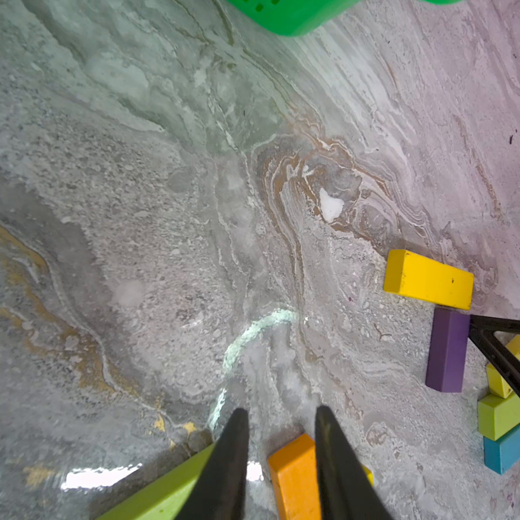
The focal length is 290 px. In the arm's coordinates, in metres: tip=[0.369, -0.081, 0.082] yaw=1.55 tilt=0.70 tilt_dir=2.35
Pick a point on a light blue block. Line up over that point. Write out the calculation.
Light blue block: at (504, 450)
Going straight down, the gripper lands at: (216, 358)
Gap right in the image: about 0.275 m
Gap up in the image: about -0.122 m
Image right, in the arm's axes = (cos(yaw), sin(yaw)) = (cos(1.55), sin(1.55)) = (0.021, 1.000)
Image up, in the arm's axes = (-sin(yaw), cos(yaw)) = (-1.000, 0.021)
Move = gap right * image right + gap up * image up = 0.275 * (0.021, 1.000) + (-0.122) * (-1.000, 0.021) = (0.128, 0.272) m
Goal = tip + move = (0.369, -0.081) + (0.128, 0.272) = (0.497, 0.191) m
Length of the move = sqrt(0.128^2 + 0.272^2) = 0.301 m
Already lined up (within 0.02 m)? 0.301 >= 0.02, so no
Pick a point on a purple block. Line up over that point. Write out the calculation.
Purple block: at (449, 328)
Going straight down, the gripper lands at: (216, 358)
Gap right in the image: about 0.184 m
Gap up in the image: about -0.004 m
Image right, in the arm's axes = (cos(yaw), sin(yaw)) = (cos(1.55), sin(1.55)) = (0.021, 1.000)
Image up, in the arm's axes = (-sin(yaw), cos(yaw)) = (-1.000, 0.021)
Move = gap right * image right + gap up * image up = 0.184 * (0.021, 1.000) + (-0.004) * (-1.000, 0.021) = (0.008, 0.184) m
Goal = tip + move = (0.369, -0.081) + (0.008, 0.184) = (0.377, 0.103) m
Length of the move = sqrt(0.008^2 + 0.184^2) = 0.184 m
Already lined up (within 0.02 m)? 0.184 >= 0.02, so no
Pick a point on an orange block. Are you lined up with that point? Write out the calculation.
Orange block: at (293, 468)
Going straight down, the gripper lands at: (216, 358)
Gap right in the image: about 0.038 m
Gap up in the image: about -0.059 m
Image right, in the arm's axes = (cos(yaw), sin(yaw)) = (cos(1.55), sin(1.55)) = (0.021, 1.000)
Image up, in the arm's axes = (-sin(yaw), cos(yaw)) = (-1.000, 0.021)
Move = gap right * image right + gap up * image up = 0.038 * (0.021, 1.000) + (-0.059) * (-1.000, 0.021) = (0.060, 0.037) m
Goal = tip + move = (0.369, -0.081) + (0.060, 0.037) = (0.429, -0.044) m
Length of the move = sqrt(0.060^2 + 0.037^2) = 0.070 m
Lined up (within 0.02 m)? 0.070 >= 0.02, so no
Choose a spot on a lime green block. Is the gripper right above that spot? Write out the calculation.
Lime green block: at (501, 414)
Going straight down, the gripper lands at: (216, 358)
Gap right in the image: about 0.267 m
Gap up in the image: about -0.087 m
Image right, in the arm's axes = (cos(yaw), sin(yaw)) = (cos(1.55), sin(1.55)) = (0.021, 1.000)
Image up, in the arm's axes = (-sin(yaw), cos(yaw)) = (-1.000, 0.021)
Move = gap right * image right + gap up * image up = 0.267 * (0.021, 1.000) + (-0.087) * (-1.000, 0.021) = (0.093, 0.265) m
Goal = tip + move = (0.369, -0.081) + (0.093, 0.265) = (0.462, 0.184) m
Length of the move = sqrt(0.093^2 + 0.265^2) = 0.281 m
Lined up (within 0.02 m)? 0.281 >= 0.02, so no
